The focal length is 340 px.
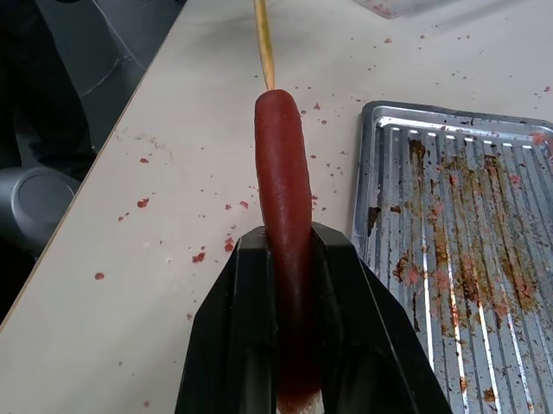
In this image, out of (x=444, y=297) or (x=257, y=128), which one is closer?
(x=257, y=128)

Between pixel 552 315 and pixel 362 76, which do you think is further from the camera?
pixel 362 76

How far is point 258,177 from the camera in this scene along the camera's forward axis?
0.096m

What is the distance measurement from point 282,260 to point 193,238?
119mm

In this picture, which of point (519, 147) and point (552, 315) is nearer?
point (552, 315)

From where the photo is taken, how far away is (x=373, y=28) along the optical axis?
1.101 ft

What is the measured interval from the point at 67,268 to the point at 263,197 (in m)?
0.143

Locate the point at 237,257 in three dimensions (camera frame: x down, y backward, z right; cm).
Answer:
(1.1, -7.6, -0.8)

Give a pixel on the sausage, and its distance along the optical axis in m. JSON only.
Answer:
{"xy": [283, 191], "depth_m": 0.089}

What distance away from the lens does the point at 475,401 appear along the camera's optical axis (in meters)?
0.141

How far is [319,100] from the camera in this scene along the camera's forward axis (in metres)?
0.265

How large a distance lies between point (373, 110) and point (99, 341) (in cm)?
22.1

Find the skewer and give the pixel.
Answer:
(263,43)

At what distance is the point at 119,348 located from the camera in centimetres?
15.4

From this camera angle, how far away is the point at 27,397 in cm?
14.2

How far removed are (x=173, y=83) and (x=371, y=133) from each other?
0.166 m

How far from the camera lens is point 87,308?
0.166 metres

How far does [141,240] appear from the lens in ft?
0.625

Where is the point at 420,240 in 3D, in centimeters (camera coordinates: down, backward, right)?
(1.9, -18.8, 8.2)
